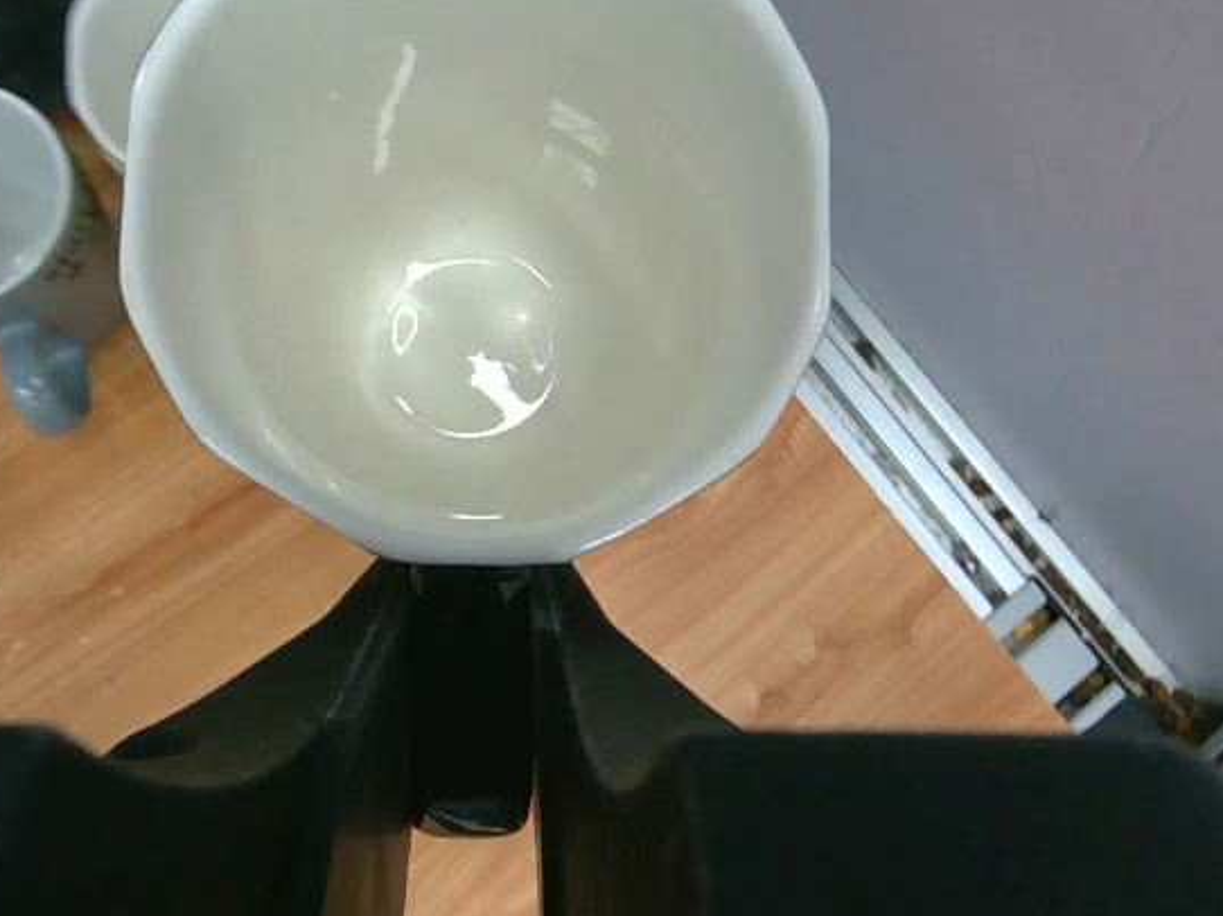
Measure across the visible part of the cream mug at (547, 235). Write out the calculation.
Real span ≈ 7.9 cm
Edge pixels: (125, 235), (829, 235)
Apparent span = 829 - 125 = 704 px
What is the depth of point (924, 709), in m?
0.340
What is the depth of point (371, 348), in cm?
13.8
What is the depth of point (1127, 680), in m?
0.396
